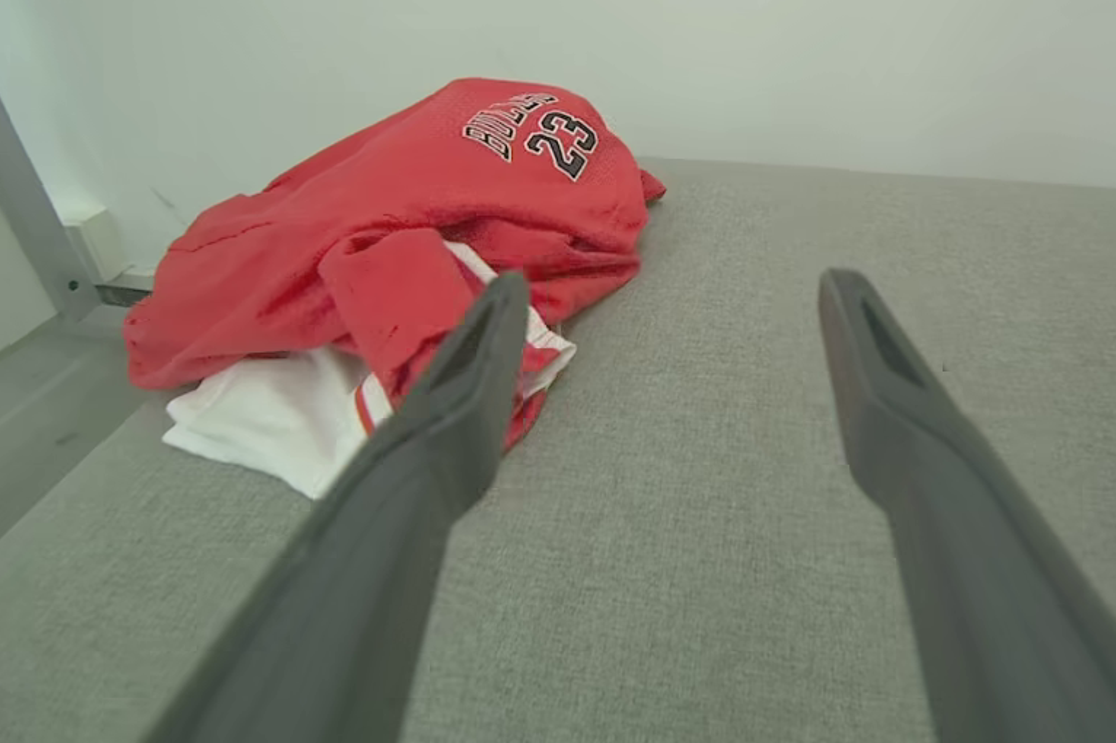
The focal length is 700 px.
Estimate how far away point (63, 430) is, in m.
0.77
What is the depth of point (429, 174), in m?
0.33
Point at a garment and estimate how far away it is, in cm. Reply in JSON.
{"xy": [309, 267], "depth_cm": 27.7}
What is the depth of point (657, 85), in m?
0.66
